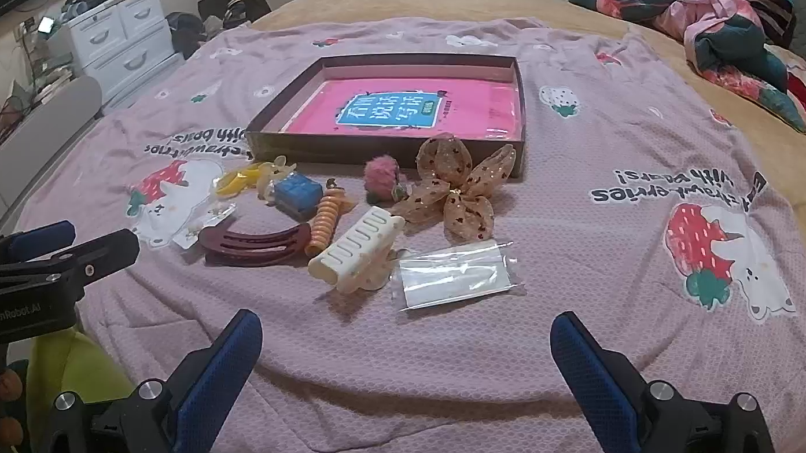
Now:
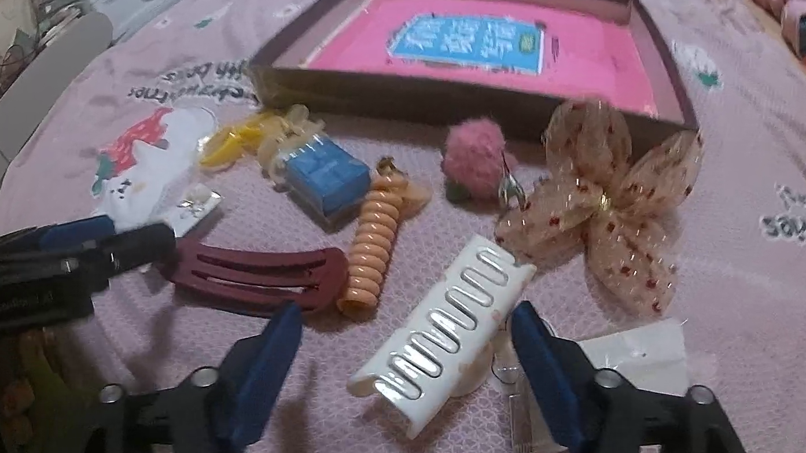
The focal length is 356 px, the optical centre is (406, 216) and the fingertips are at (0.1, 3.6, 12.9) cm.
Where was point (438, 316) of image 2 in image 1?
[351, 236]
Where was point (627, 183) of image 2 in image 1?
[467, 178]
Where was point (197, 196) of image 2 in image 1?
[220, 208]
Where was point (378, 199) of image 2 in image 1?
[327, 200]
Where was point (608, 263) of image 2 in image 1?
[452, 219]
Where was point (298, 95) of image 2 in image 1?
[279, 151]
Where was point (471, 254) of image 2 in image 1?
[369, 213]
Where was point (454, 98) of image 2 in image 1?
[371, 146]
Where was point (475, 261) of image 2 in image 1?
[371, 215]
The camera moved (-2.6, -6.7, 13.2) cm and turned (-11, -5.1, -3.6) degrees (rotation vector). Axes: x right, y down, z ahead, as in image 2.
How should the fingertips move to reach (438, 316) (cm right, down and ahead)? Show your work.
Same point in image 1: (351, 236)
Lens distortion: small
Without the rotation = (351, 236) rotated by (11, 5.1, 3.6) degrees = (384, 165)
Parallax in y = 165 - 316 = -151 px
Pixels from centre = 165 - 216 = -51 px
Depth = (focal length · move down - pixels from centre · move ahead) / parallax = (356 · (-6.7) - (-51) · 13.2) / (-151) = (-2385.2 - (-673.2)) / (-151) = -1712 / (-151) = 11.3 cm
Right of the camera = (x - centre x) · depth / focal length = (438 - 406) · 11.3 / 356 = 1.0 cm
Down from the camera = (y - centre y) · depth / focal length = (316 - 216) · 11.3 / 356 = 3.2 cm
Offset = (right, down, depth) - fingertips = (1.0, 3.2, 11.3) - (0.1, 3.6, 12.9) = (0.9, -0.4, -1.6) cm
Between the fingers? yes
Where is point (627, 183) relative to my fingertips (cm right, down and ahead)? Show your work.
Same point in image 1: (467, 178)
Lens distortion: too large to triangulate
Estimated depth ≈ 14.6 cm
Right of the camera ≈ 10.6 cm
Down from the camera ≈ -1.6 cm
Offset = (right, down, depth) - fingertips = (10.6, -1.6, 14.6) - (0.1, 3.6, 12.9) = (10.5, -5.2, 1.7) cm
Between the fingers? no
